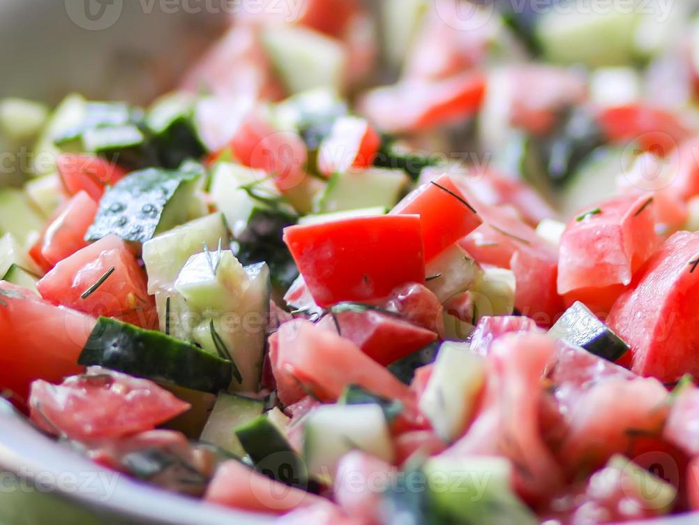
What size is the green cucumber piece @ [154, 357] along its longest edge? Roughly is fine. About 1 inch
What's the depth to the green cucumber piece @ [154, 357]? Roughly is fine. About 9 inches
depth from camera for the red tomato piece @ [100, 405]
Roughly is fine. About 9 inches
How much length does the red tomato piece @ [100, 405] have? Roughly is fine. About 1 inch
